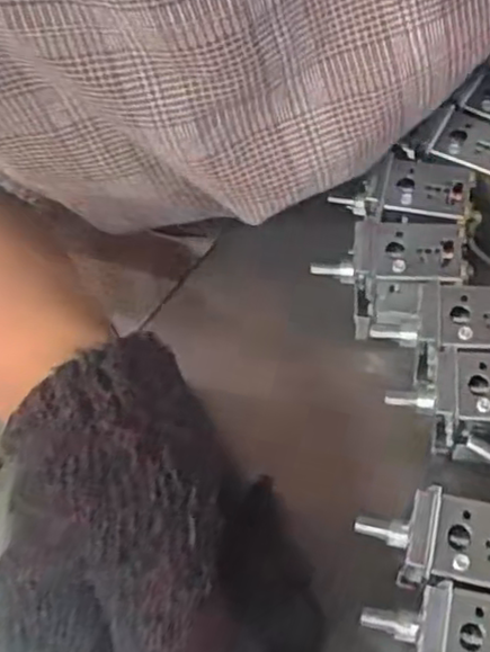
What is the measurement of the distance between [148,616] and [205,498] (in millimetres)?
31

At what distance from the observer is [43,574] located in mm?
217

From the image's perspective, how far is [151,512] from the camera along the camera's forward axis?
21.5 centimetres

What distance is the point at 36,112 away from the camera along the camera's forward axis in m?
0.234

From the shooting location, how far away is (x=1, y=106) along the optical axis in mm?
231

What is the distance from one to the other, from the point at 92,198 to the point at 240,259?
7.2 centimetres

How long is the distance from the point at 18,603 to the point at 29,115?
133mm

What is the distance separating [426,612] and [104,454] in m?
0.096

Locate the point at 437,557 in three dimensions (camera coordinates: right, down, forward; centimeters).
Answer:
(5.4, 6.3, 22.0)

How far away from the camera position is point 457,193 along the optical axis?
26.4cm

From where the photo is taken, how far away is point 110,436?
0.225 metres

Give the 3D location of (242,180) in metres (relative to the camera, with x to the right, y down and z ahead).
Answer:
(0.000, -0.045, 0.234)

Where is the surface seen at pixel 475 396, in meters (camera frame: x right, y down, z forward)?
(0.072, 0.021, 0.236)

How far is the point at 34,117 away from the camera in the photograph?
0.236 m

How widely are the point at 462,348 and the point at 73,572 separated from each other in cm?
12.6

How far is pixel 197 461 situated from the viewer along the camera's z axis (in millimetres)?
228

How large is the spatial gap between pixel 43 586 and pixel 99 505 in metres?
0.023

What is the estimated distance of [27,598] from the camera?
217 millimetres
